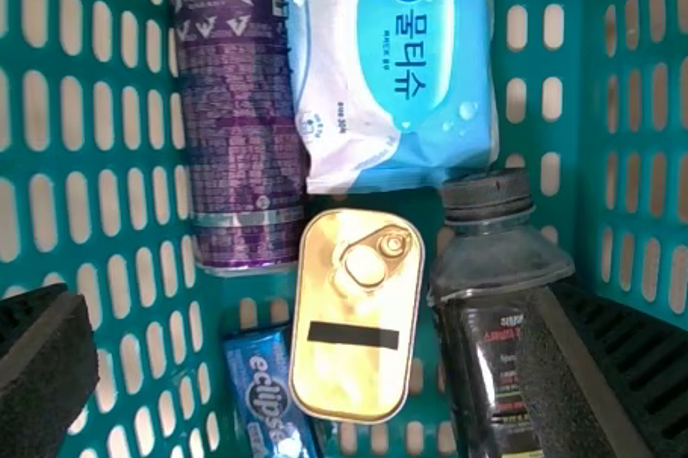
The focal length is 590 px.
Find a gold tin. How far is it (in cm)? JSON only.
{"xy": [359, 280], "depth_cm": 27.5}
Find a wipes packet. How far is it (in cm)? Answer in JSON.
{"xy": [389, 9], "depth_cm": 26.3}
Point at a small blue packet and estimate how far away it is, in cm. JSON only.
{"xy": [278, 431], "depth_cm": 31.8}
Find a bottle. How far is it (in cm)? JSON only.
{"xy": [496, 259], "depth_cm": 25.7}
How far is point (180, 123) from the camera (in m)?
0.28
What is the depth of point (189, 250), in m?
0.29
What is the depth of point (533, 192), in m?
0.31
